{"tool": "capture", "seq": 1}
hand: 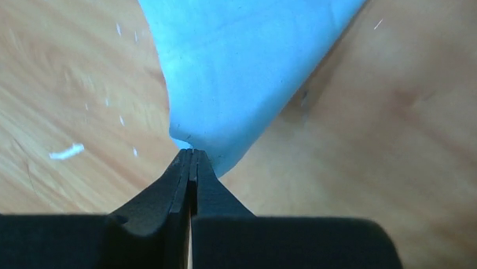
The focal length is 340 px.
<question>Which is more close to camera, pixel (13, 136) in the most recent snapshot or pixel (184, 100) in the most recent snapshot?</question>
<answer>pixel (184, 100) in the most recent snapshot</answer>
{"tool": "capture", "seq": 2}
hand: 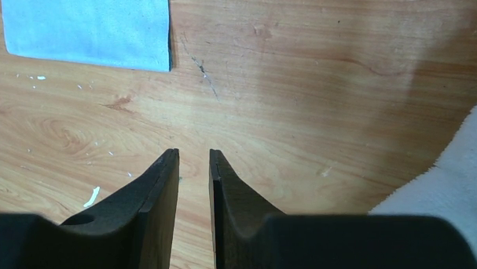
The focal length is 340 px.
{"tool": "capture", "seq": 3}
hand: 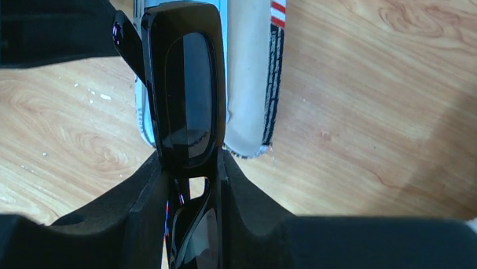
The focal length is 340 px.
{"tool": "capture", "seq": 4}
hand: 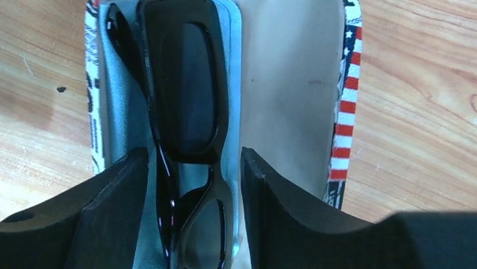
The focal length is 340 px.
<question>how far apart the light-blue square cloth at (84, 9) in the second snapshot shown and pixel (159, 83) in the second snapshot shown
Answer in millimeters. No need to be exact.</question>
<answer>67</answer>
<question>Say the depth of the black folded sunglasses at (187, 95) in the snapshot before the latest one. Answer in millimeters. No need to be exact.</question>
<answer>114</answer>
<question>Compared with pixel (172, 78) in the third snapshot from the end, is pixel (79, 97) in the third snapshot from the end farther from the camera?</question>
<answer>Yes</answer>
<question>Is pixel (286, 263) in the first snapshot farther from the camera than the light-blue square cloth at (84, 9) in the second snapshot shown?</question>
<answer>No</answer>
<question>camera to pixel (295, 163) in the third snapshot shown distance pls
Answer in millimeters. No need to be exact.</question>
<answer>274</answer>
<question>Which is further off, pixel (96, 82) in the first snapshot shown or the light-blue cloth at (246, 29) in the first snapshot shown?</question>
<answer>pixel (96, 82) in the first snapshot shown</answer>
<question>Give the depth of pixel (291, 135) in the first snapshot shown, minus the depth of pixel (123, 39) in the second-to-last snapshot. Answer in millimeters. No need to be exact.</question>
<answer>60</answer>
